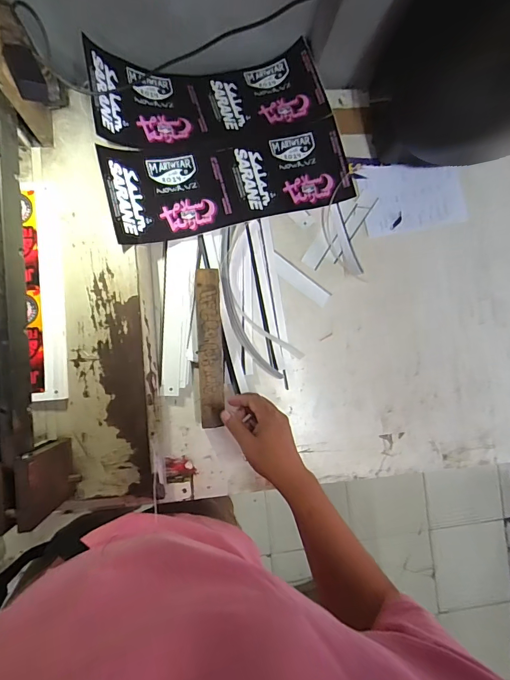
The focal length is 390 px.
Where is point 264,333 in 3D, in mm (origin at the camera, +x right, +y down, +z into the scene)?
(16, -11, 673)

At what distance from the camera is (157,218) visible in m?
0.625

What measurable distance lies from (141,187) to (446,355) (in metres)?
0.596

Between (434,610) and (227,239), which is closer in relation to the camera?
(227,239)

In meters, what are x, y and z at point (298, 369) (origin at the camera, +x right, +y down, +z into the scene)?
(0.074, 0.051, 0.673)

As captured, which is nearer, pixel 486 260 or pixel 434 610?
pixel 486 260

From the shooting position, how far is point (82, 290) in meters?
0.585

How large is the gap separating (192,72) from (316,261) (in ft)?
1.282

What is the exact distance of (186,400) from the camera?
651 millimetres

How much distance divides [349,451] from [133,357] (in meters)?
0.403

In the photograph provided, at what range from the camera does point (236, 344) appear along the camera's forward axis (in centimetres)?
64.9

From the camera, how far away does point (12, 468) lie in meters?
0.436

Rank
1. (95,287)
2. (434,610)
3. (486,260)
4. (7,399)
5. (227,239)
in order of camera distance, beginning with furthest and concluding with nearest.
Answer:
(434,610)
(486,260)
(227,239)
(95,287)
(7,399)

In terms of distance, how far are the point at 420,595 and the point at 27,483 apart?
5.232 feet

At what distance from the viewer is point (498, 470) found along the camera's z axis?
1.542m

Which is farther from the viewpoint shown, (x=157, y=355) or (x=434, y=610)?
(x=434, y=610)

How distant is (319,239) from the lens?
0.692 metres

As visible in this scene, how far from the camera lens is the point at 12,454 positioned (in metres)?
0.439

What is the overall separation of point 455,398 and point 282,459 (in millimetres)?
384

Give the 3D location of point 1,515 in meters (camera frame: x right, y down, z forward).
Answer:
(-0.287, 0.199, 0.427)

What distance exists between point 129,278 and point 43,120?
259 mm

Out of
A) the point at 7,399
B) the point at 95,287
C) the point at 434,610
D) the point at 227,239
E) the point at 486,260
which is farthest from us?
the point at 434,610

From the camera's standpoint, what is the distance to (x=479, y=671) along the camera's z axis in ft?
0.830
